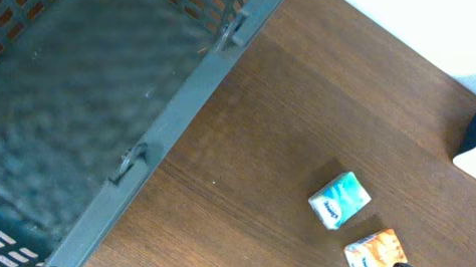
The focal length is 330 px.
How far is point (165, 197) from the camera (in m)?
0.448
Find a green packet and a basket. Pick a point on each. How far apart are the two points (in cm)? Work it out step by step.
Green packet: pixel (342, 197), depth ≈ 46.2 cm
Basket: pixel (63, 76), depth ≈ 42.4 cm
Offset across the image ≈ 41.0 cm
Depth offset = 46.2 - 42.4 = 3.8 cm
Straight-line distance = √(offset across the image² + depth offset²) = √(41.0² + 3.8²) = 41.2 cm
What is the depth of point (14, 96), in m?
0.410
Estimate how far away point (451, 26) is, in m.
0.499
